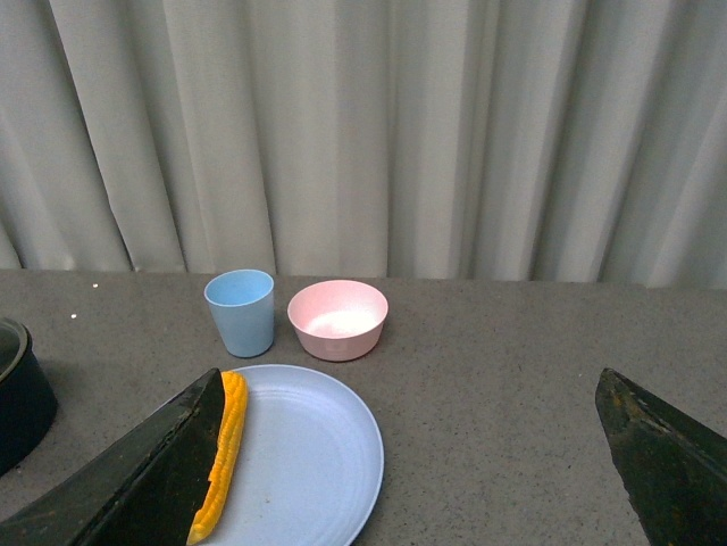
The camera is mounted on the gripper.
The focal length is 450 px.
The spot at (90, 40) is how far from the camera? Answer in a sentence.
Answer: In this image, the depth of the spot at (90, 40) is roughly 52 cm.
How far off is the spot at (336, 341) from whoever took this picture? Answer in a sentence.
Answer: The camera is separated from the spot at (336, 341) by 50 cm.
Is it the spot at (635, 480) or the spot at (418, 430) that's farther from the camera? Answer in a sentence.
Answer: Measured from the camera, the farther of the spot at (635, 480) and the spot at (418, 430) is the spot at (418, 430).
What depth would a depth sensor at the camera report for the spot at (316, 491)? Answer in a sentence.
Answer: By my estimate, the spot at (316, 491) is 38 cm from the camera.
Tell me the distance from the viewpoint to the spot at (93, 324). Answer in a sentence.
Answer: The spot at (93, 324) is at a depth of 59 cm.
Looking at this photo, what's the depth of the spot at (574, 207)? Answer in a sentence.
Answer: The z-distance from the camera to the spot at (574, 207) is 64 cm.
